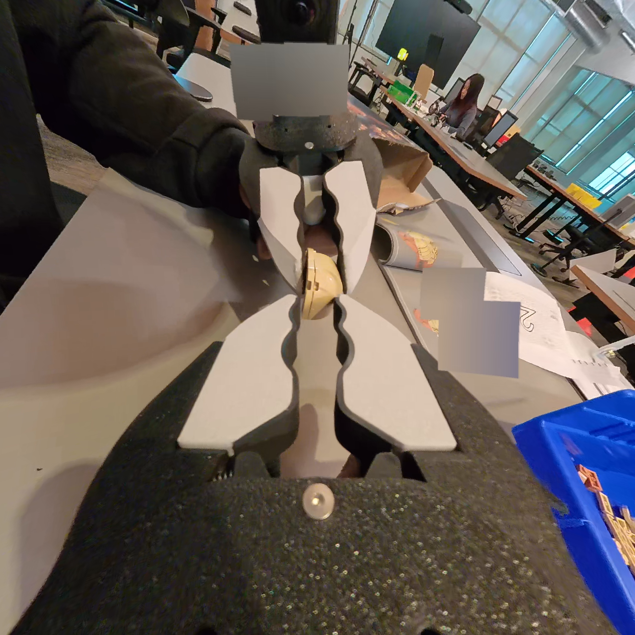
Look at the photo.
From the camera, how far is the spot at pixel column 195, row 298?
20.9 cm.

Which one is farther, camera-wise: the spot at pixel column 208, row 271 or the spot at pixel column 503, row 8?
The spot at pixel column 503, row 8.

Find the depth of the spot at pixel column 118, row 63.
24.0 cm.

